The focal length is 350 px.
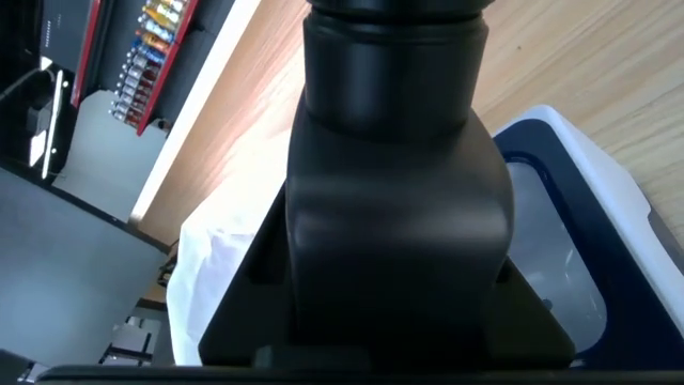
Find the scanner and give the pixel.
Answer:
[583,251]

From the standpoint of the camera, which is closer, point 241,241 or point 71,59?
point 241,241

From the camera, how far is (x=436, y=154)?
6.1 centimetres

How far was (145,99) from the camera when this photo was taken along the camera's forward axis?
6.993 ft

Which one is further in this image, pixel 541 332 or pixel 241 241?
pixel 241 241

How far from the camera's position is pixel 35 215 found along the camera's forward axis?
1.783ft

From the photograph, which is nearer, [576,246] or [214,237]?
[576,246]

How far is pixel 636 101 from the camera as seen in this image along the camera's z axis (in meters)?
0.177

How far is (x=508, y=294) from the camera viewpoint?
78 mm

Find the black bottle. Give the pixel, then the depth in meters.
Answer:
(395,214), 0.056 meters

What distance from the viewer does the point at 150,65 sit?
195.9 cm

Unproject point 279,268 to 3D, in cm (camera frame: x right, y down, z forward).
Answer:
(-1.5, 1.8, 8.4)

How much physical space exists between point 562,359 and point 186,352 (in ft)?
1.227

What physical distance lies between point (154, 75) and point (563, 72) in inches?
88.12

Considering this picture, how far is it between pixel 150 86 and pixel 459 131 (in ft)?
7.822

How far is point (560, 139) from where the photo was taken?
128 millimetres

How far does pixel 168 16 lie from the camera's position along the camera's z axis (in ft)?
5.789

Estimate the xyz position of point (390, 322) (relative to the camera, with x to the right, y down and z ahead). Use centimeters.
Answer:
(0.9, 2.4, 6.7)

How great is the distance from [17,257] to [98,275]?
0.436 ft
